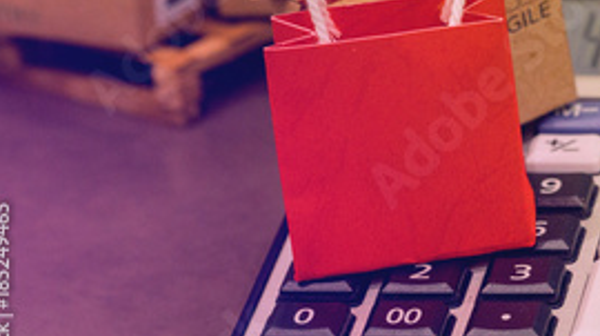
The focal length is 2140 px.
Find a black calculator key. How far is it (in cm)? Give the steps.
Pixel: (305, 328)
Edge pixels: (261, 334), (352, 321)
Span in pixels = sqrt((352 - 261)^2 + (334 - 321)^2) = 92 px
True span: about 2.2 cm
Distance = focal length * true span / span in pixels = 2140 * 2.2 / 92 = 51.2 cm
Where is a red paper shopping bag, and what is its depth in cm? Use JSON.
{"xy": [394, 116], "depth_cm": 51.7}
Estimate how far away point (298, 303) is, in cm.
52.5
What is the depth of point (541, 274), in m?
0.519
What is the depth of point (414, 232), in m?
0.528
